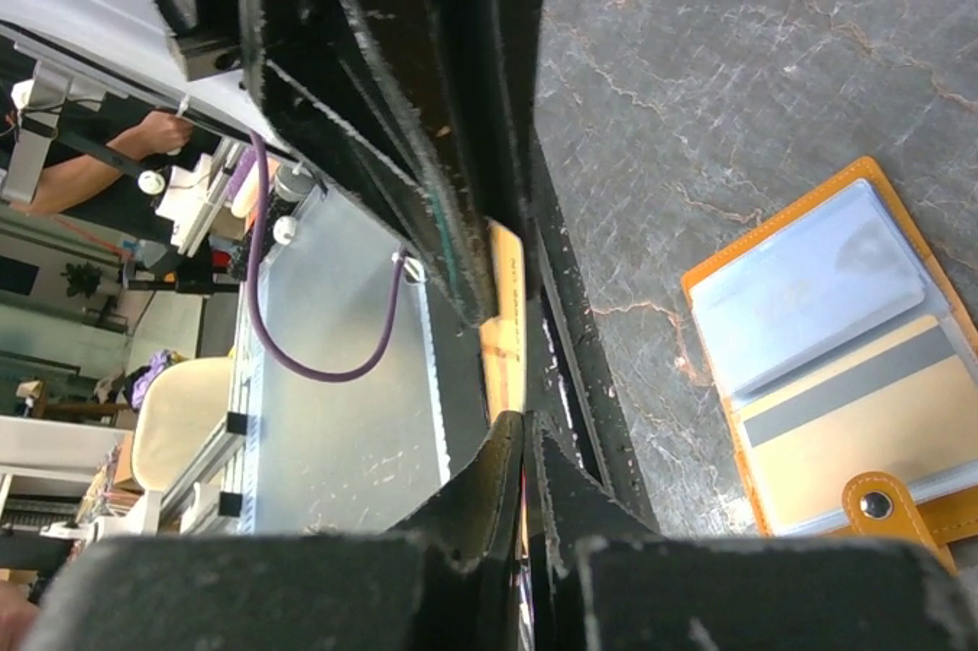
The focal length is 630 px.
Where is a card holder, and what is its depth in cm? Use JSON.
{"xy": [867, 391], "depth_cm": 23.9}
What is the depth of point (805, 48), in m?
0.316
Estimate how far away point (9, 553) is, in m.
0.858
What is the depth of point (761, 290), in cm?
28.7
